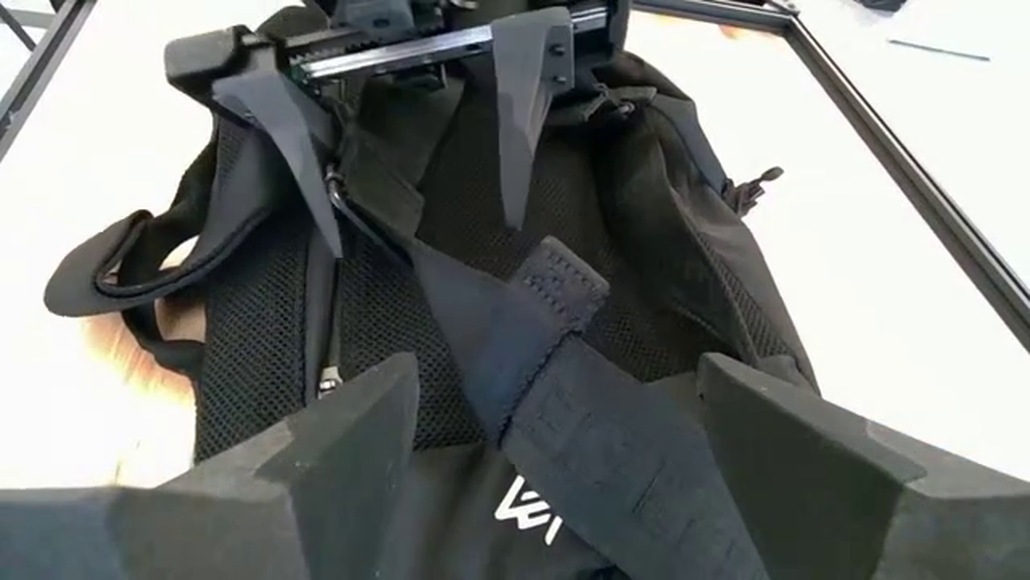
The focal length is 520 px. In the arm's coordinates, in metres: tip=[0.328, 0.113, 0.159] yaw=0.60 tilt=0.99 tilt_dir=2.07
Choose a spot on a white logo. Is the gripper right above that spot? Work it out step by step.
White logo: pixel (531, 514)
Spot straight below the gripper: (501, 492)
Error right in the picture ≈ 0.011 m
Error up in the picture ≈ -0.007 m
Picture right, in the arm's axes = (cos(yaw), sin(yaw)) = (cos(0.60), sin(0.60)) = (0.825, 0.565)
Picture up, in the arm's axes = (-sin(yaw), cos(yaw)) = (-0.565, 0.825)
Move = error right × picture right + error up × picture up = 0.011 × (0.825, 0.565) + (-0.007) × (-0.565, 0.825) = (0.013, 0.000) m
Goal = tip + move = (0.328, 0.113) + (0.013, 0.000) = (0.341, 0.113) m
Length of the move = √(0.013² + 0.000²) = 0.013 m
Lined up (within 0.02 m)? 0.013 < 0.02, so yes
